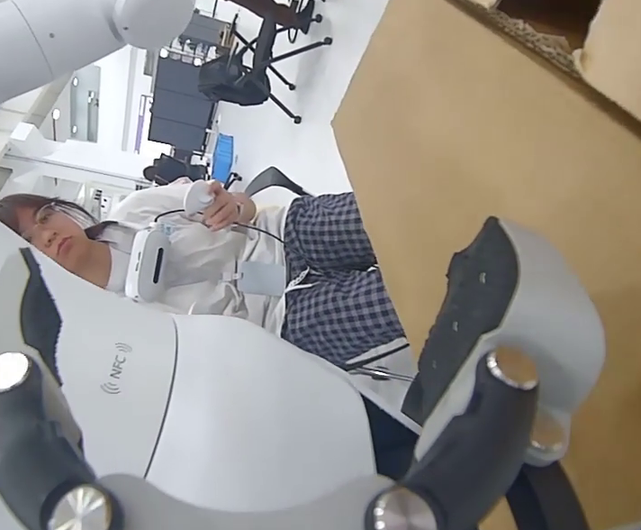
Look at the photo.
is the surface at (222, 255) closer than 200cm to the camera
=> Yes.
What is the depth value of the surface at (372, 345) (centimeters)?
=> About 87.8cm.
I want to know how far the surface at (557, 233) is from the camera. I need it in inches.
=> About 5.9in.
